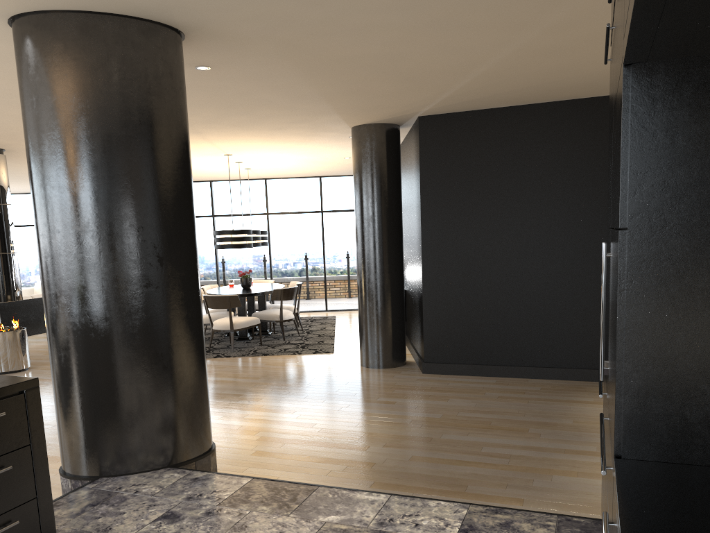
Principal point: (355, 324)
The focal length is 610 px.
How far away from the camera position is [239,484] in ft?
10.9

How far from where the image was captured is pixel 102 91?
3.24m

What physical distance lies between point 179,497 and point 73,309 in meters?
1.19

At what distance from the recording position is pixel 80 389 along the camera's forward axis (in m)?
3.44

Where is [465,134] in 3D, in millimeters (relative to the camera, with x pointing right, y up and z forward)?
(1123, 1930, 6216)

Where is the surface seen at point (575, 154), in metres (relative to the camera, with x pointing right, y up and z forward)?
(2.11, 1.64, 5.88)

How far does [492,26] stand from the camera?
3.65m

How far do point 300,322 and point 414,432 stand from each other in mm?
5546

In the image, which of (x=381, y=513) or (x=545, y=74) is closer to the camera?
(x=381, y=513)

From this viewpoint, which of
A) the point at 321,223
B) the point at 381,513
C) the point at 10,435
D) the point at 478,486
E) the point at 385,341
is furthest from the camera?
the point at 321,223

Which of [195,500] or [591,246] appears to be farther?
[591,246]

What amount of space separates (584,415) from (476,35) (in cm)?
304

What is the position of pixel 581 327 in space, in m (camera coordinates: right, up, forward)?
(2.25, -0.03, 6.09)

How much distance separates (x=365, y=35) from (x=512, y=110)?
2.76 metres

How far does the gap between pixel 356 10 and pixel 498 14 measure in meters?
0.82

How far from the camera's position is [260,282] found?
36.3 feet

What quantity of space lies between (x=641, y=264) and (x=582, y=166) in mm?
5070

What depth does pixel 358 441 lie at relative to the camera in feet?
15.1

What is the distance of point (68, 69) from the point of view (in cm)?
319

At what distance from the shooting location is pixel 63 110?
3219 mm

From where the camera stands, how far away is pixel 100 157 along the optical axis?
328 centimetres

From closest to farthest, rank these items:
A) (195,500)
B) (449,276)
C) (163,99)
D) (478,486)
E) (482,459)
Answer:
(195,500)
(163,99)
(478,486)
(482,459)
(449,276)

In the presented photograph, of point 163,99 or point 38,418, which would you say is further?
point 163,99
